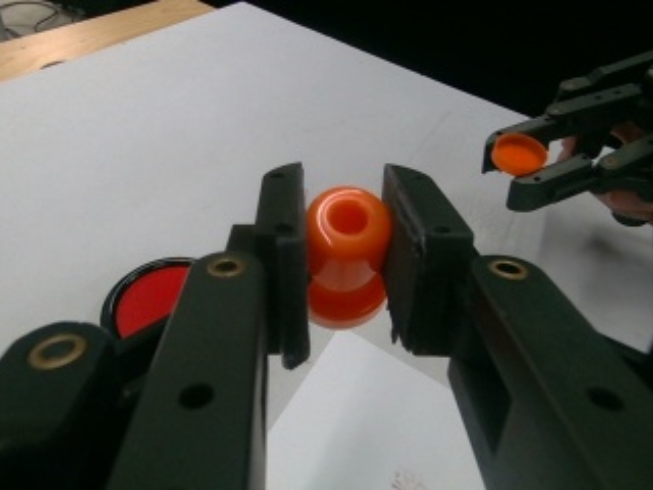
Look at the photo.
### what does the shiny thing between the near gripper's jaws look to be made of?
glossy plastic

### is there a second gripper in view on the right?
yes, there is

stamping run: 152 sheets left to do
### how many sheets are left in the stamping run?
152 sheets

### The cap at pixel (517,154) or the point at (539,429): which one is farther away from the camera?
The cap at pixel (517,154).

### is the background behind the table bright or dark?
mostly dark

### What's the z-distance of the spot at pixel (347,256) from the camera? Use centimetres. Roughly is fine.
9 cm.

